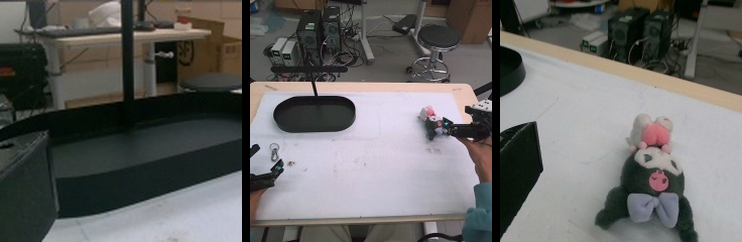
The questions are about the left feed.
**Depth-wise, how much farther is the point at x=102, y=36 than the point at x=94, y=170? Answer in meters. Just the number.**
1.24

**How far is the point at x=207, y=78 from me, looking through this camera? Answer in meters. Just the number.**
1.53

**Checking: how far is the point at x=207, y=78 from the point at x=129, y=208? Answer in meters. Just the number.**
1.36

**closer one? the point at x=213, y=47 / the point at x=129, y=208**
point at x=129, y=208

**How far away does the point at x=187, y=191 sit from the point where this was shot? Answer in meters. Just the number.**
0.26

